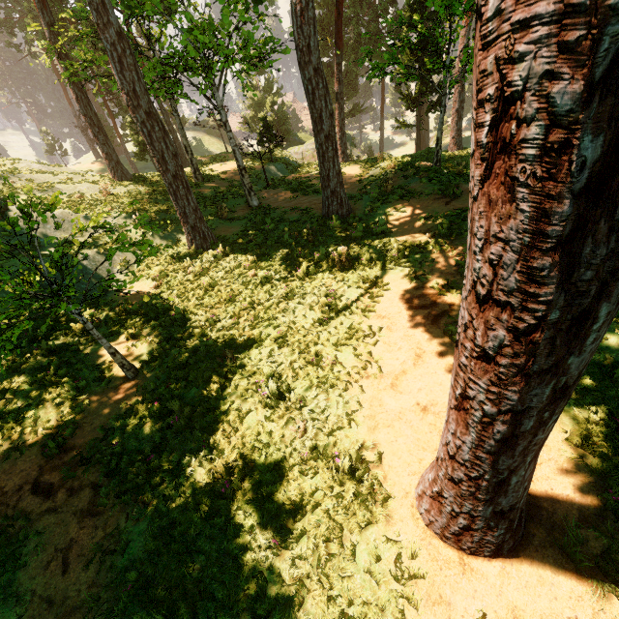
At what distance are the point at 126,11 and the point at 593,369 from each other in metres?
22.8

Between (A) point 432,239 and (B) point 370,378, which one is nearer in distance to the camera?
(B) point 370,378

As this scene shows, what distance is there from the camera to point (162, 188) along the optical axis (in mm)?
20844

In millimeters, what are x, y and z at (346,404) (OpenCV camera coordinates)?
(787, 2014, 6543)

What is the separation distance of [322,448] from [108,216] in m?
15.9

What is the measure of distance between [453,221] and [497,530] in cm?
937

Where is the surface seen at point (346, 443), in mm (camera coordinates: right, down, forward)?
(707, 2543, 5875)

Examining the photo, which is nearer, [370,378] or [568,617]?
[568,617]

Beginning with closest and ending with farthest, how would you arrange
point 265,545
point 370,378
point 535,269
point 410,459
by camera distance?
1. point 535,269
2. point 265,545
3. point 410,459
4. point 370,378

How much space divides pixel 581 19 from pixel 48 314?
1399 centimetres

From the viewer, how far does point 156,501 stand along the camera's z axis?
5730 millimetres

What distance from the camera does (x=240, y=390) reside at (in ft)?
24.1

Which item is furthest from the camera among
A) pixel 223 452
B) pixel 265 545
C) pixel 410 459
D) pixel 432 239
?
pixel 432 239

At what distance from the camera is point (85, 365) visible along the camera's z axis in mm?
8992

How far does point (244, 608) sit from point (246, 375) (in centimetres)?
435

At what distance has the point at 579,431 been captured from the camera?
16.2 ft

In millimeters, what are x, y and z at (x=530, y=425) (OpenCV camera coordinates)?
(1752, 916, 2453)

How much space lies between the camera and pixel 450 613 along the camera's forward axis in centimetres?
385

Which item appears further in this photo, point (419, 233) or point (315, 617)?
point (419, 233)

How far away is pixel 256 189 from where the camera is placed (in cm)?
2183

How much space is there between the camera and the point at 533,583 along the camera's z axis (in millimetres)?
3814

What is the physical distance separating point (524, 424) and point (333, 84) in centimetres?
5587

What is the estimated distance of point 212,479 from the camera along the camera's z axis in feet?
19.1
